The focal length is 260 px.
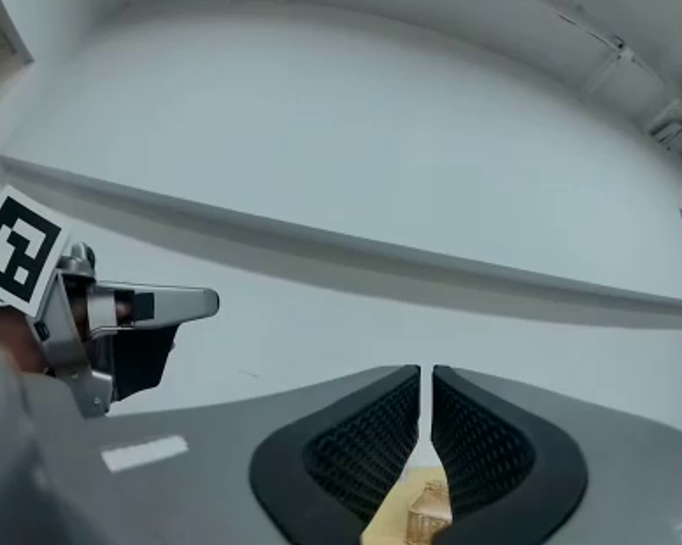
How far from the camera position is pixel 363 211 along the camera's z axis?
2.893ft

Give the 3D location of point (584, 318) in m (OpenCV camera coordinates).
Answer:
(1.102, 0.257, 0.887)

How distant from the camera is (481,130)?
1.00m

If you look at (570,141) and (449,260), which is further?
(570,141)

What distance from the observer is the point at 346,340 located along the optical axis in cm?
92.8

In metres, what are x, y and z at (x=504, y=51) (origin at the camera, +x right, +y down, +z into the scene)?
(0.999, -1.520, 1.186)

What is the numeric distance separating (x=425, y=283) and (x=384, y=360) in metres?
0.32

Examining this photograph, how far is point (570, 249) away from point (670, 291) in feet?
2.69

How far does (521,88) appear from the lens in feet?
3.65

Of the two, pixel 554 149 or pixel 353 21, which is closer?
pixel 554 149

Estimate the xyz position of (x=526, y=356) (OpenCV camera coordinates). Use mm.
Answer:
(714, 367, 869)

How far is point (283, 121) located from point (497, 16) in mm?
1502

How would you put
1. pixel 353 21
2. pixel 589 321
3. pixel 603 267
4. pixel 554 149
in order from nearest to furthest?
pixel 603 267 → pixel 589 321 → pixel 554 149 → pixel 353 21

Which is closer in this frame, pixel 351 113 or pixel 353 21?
pixel 351 113

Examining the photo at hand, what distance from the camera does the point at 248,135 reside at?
1.00 m

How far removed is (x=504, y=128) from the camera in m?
1.00

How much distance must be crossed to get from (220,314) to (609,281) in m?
1.57

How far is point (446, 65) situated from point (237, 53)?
3.799 feet

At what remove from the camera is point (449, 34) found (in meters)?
1.25

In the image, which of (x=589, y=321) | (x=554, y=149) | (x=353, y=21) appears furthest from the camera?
(x=353, y=21)

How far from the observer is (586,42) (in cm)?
81.5

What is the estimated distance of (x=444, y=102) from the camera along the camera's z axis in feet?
3.44

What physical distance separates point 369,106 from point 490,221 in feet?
2.40
